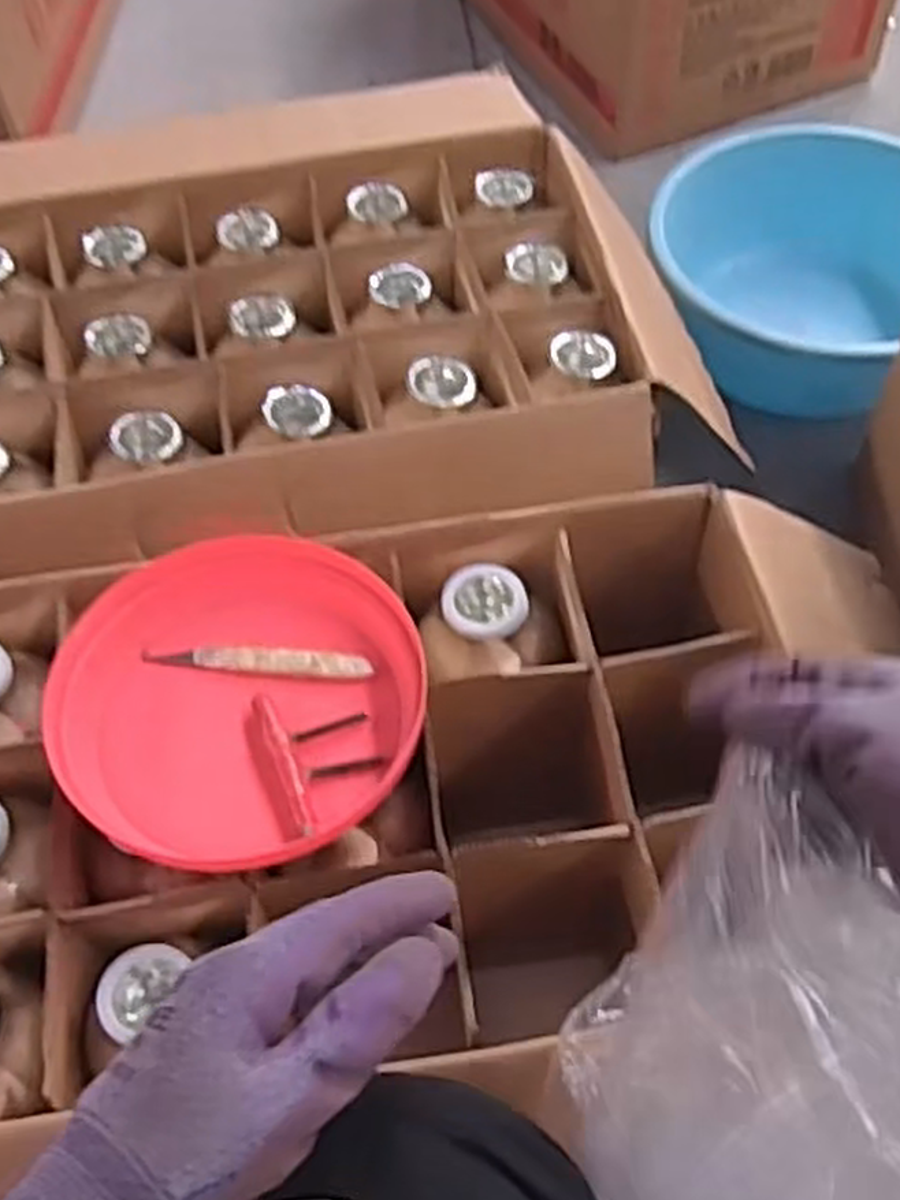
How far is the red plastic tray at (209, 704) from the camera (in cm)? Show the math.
Endpoints: (40, 709), (427, 709)
Actual span ≈ 25.1 cm
Span in the image = 427 - 40 = 387 px
Focal length ≈ 1090 px
Distance from the camera = focal length × actual span / span in the image = 1090 × 25.1 / 387 = 70.7 cm
